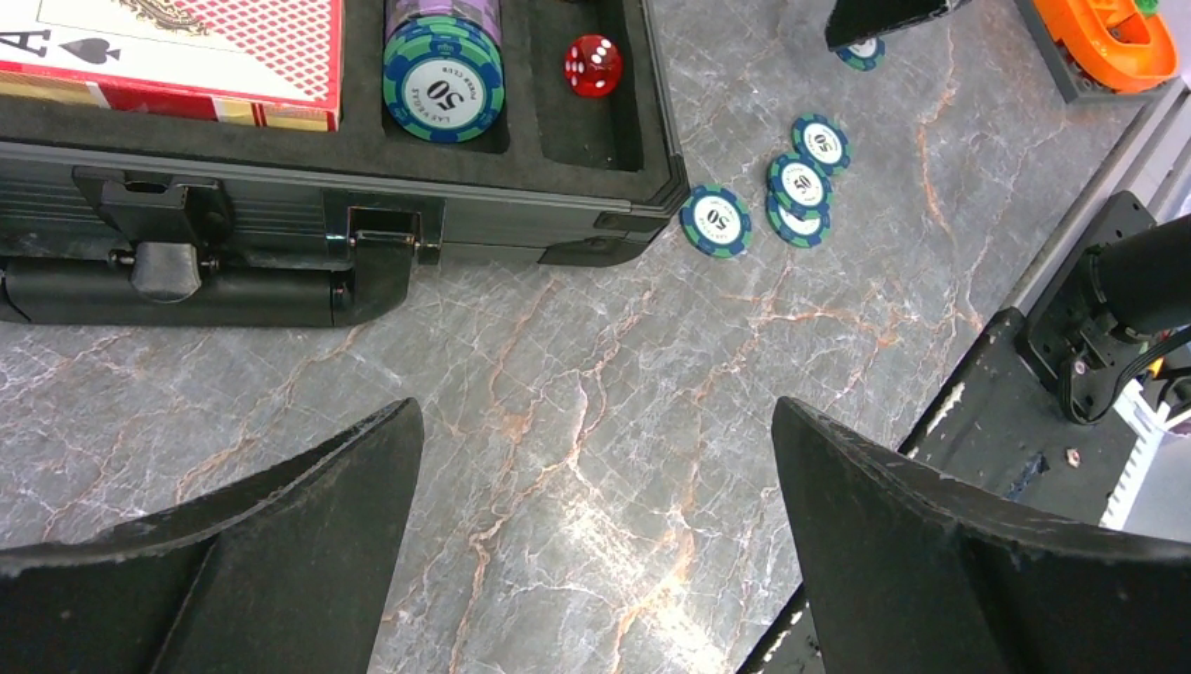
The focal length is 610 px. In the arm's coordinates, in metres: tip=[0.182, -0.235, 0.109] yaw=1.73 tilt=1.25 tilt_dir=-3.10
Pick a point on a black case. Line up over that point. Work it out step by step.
Black case: at (159, 207)
Where the gripper would land: (515, 470)
Offset right in the picture ≈ -0.113 m
Offset up in the picture ≈ 0.056 m
Picture right, in the arm's axes = (cos(yaw), sin(yaw)) = (cos(1.73), sin(1.73)) = (-0.159, 0.987)
Picture up, in the arm's axes = (-sin(yaw), cos(yaw)) = (-0.987, -0.159)
Move = offset right × picture right + offset up × picture up = -0.113 × (-0.159, 0.987) + 0.056 × (-0.987, -0.159) = (-0.037, -0.120) m
New position = tip + move = (0.182, -0.235) + (-0.037, -0.120) = (0.145, -0.355) m
Length of the move = √((-0.037)² + (-0.120)²) = 0.126 m
Lined up before the move (within 0.02 m)? 0.126 ≥ 0.02, so no
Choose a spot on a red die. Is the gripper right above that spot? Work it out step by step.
Red die: at (593, 55)
Where the gripper would land: (515, 470)
Offset right in the picture ≈ 0.012 m
Offset up in the picture ≈ 0.155 m
Picture right, in the arm's axes = (cos(yaw), sin(yaw)) = (cos(1.73), sin(1.73)) = (-0.159, 0.987)
Picture up, in the arm's axes = (-sin(yaw), cos(yaw)) = (-0.987, -0.159)
Move = offset right × picture right + offset up × picture up = 0.012 × (-0.159, 0.987) + 0.155 × (-0.987, -0.159) = (-0.155, -0.013) m
New position = tip + move = (0.182, -0.235) + (-0.155, -0.013) = (0.027, -0.248) m
Length of the move = √((-0.155)² + (-0.013)²) = 0.156 m
Lined up (within 0.02 m)? 0.156 ≥ 0.02, so no
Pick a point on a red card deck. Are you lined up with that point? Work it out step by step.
Red card deck: at (200, 59)
Where the gripper would land: (515, 470)
Offset right in the picture ≈ -0.110 m
Offset up in the picture ≈ 0.099 m
Picture right, in the arm's axes = (cos(yaw), sin(yaw)) = (cos(1.73), sin(1.73)) = (-0.159, 0.987)
Picture up, in the arm's axes = (-sin(yaw), cos(yaw)) = (-0.987, -0.159)
Move = offset right × picture right + offset up × picture up = -0.110 × (-0.159, 0.987) + 0.099 × (-0.987, -0.159) = (-0.080, -0.124) m
New position = tip + move = (0.182, -0.235) + (-0.080, -0.124) = (0.102, -0.359) m
Length of the move = √((-0.080)² + (-0.124)²) = 0.148 m
Lined up (within 0.02 m)? 0.148 ≥ 0.02, so no
